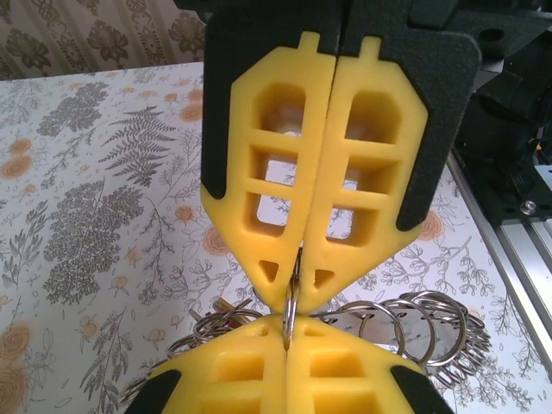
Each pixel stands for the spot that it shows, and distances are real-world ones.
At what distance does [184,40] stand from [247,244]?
0.60 meters

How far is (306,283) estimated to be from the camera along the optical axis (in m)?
0.08

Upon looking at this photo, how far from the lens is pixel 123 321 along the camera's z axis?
0.30 meters

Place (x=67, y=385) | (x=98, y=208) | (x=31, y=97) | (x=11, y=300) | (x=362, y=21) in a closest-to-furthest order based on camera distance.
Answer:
(x=362, y=21) → (x=67, y=385) → (x=11, y=300) → (x=98, y=208) → (x=31, y=97)

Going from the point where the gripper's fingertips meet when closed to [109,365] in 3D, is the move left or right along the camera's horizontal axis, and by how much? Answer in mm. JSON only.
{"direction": "left", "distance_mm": 143}

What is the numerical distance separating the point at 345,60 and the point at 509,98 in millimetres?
304

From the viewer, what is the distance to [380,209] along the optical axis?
2.93 inches

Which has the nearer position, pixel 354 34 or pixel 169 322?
pixel 354 34

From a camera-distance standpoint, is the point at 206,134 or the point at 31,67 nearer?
the point at 206,134

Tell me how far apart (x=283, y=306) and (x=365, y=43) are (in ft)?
0.21

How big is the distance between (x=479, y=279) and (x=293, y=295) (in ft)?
0.92

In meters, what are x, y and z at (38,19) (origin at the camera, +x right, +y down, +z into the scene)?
(-0.390, -0.305, 0.540)

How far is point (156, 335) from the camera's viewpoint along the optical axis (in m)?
0.29

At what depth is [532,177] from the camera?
1.161ft

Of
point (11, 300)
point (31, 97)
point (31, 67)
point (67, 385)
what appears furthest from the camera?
point (31, 67)

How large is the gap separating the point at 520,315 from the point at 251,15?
322mm

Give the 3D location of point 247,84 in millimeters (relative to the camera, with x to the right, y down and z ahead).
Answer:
(-7, -26, 70)

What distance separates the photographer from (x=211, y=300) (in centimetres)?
30.4

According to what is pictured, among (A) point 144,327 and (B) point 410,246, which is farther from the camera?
(B) point 410,246

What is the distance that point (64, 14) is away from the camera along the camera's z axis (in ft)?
1.75

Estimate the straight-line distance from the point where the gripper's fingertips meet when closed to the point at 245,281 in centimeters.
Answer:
22.5

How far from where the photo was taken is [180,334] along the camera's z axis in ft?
0.94

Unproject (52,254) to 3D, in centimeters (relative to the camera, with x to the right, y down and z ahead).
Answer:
(-23.6, 4.9, 34.6)

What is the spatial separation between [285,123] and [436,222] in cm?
29.4

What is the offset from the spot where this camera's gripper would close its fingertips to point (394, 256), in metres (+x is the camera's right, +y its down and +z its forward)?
(0.108, 0.012, 0.224)

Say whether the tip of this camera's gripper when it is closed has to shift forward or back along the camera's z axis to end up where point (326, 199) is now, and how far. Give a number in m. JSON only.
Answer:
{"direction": "back", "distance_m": 0.018}

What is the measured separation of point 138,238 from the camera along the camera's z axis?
13.82 inches
